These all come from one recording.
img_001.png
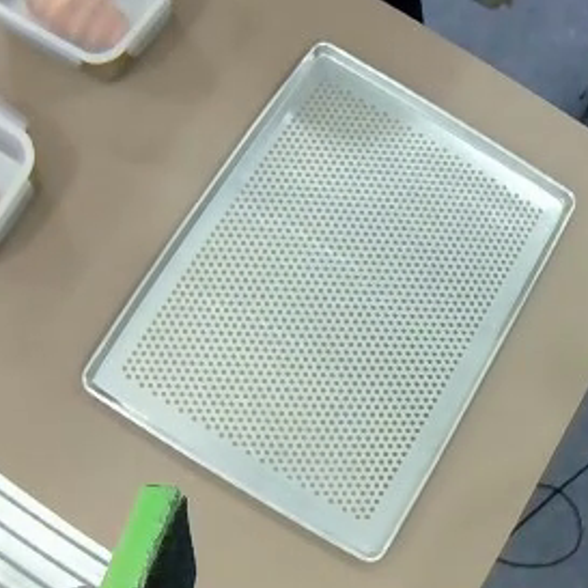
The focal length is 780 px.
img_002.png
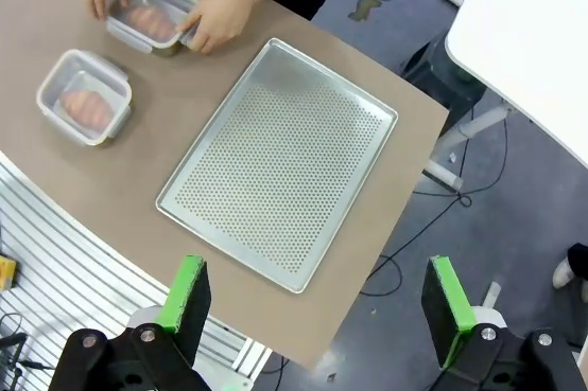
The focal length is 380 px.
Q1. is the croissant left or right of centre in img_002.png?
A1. Left

